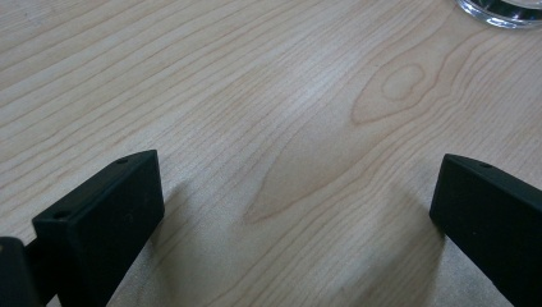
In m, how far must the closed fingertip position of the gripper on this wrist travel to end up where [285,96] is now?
0.031

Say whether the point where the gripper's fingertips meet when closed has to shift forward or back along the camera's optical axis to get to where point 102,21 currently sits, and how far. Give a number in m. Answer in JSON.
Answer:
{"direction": "forward", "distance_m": 0.022}

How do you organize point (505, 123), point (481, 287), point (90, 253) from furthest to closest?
point (505, 123)
point (481, 287)
point (90, 253)

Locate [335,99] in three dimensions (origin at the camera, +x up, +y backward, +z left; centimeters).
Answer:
(2.2, -11.5, -2.7)

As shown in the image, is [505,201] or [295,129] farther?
[295,129]

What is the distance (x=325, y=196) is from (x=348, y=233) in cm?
1.4

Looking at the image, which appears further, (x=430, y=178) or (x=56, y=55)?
(x=56, y=55)

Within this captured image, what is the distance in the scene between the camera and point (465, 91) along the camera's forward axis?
117 mm

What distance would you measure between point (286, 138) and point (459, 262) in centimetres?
7.1

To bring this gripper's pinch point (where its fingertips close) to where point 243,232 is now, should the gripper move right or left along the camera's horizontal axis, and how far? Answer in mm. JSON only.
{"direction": "left", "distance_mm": 19}

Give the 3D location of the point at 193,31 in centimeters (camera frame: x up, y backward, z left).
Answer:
(5.8, -13.1, 3.6)

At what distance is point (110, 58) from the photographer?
4.89 inches

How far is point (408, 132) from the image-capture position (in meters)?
0.108

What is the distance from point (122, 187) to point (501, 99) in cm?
14.5

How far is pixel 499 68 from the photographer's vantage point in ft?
0.401

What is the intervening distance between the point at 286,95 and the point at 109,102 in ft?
0.242

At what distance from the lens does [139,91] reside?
0.116 meters

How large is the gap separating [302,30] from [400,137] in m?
0.068

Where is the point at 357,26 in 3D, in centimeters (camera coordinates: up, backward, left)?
(6.1, -13.3, -4.2)

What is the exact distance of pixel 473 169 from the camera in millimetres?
71

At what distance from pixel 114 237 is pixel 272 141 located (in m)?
0.062

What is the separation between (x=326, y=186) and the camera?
0.099 meters

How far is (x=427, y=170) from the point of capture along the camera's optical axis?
0.334ft

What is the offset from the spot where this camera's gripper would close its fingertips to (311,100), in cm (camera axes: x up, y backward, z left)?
(2.8, -0.2, -0.6)

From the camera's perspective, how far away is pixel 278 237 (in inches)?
3.61

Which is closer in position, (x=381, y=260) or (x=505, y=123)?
(x=381, y=260)

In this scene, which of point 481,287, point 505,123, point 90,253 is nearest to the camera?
point 90,253
